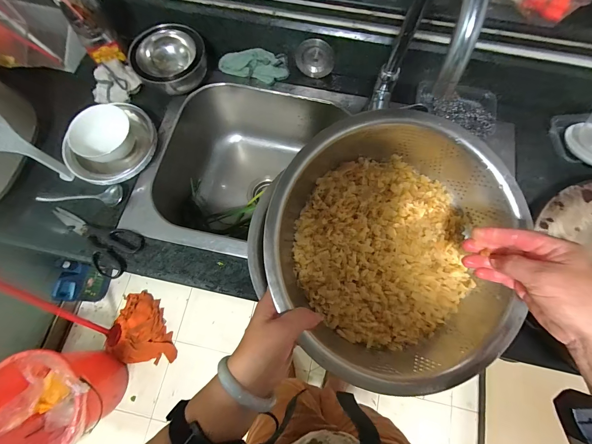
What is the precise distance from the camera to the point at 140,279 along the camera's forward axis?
1.235 metres

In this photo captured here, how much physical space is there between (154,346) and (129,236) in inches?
33.00

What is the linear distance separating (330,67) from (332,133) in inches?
14.31

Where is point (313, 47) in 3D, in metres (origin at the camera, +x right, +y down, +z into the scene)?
(0.038, -0.378, 0.603)

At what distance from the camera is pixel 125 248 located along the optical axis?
512 mm

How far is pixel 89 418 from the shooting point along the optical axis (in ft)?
2.948

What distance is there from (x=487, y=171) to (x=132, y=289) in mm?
1347

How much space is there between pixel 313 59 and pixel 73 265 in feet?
3.562

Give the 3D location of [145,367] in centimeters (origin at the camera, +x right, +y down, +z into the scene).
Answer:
(-61.4, 59.2, 112.9)

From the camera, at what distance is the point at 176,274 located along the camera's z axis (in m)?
0.509

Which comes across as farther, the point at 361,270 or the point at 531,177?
the point at 531,177

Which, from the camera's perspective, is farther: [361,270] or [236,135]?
[236,135]

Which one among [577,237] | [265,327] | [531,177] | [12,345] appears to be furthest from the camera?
[12,345]

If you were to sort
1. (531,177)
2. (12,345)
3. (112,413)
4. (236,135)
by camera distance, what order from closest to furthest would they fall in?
(531,177) → (236,135) → (12,345) → (112,413)

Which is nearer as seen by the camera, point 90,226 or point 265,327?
point 265,327

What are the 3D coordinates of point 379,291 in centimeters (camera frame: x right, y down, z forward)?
(11.3, 9.4, 37.5)

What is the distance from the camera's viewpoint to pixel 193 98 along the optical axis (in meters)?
0.626

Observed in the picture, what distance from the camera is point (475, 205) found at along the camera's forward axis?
0.391 m

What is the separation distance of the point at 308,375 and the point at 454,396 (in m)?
0.630

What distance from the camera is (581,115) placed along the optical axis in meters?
0.567

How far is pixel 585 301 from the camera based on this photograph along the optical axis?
23.6cm

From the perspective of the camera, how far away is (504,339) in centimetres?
33.3

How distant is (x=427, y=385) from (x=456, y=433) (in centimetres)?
118.9
